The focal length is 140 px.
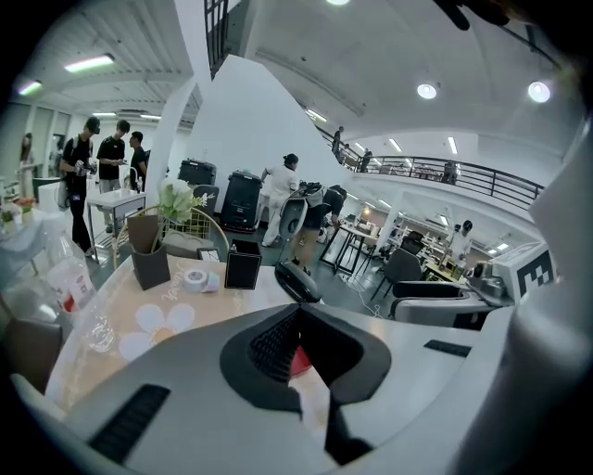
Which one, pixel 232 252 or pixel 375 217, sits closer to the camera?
pixel 232 252

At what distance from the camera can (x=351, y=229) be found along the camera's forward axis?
2084 millimetres

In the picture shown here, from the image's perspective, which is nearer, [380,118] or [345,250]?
[345,250]

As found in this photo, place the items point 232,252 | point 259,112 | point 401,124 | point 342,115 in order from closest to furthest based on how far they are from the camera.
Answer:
point 232,252
point 259,112
point 401,124
point 342,115

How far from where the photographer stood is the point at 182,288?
11.04 inches

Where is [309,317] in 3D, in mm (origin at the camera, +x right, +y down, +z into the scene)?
(8, 56, 88)

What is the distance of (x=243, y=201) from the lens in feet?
7.340

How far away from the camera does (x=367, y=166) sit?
4786 mm

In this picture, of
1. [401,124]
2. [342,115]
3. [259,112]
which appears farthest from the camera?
[342,115]

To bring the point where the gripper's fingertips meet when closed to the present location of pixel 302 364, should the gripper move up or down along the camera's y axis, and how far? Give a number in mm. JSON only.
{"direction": "down", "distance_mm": 190}

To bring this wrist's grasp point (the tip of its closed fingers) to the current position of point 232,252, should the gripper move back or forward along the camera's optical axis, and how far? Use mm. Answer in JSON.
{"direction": "forward", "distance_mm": 207}

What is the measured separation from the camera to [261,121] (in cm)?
227.3

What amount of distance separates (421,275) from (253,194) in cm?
258.4

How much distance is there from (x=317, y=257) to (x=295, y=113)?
3167mm

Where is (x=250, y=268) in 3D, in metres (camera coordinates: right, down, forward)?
(-0.122, 0.084, 0.349)

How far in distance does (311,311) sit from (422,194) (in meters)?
5.027

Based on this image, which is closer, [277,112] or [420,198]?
[277,112]

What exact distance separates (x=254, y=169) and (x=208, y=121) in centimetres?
125.8

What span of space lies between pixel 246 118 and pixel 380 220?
477.8 cm

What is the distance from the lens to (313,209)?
1.465 metres

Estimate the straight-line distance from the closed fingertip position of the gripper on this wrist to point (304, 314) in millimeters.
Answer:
16

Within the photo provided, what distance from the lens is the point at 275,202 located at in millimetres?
2003

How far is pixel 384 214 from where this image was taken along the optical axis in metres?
4.321

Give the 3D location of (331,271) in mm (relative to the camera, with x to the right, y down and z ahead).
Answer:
(547, 570, 2192)

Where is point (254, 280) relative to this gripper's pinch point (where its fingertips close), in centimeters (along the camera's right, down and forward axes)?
(-12.8, 7.0, 25.9)

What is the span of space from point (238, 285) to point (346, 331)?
1.190 feet

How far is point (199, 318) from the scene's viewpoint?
0.775 feet
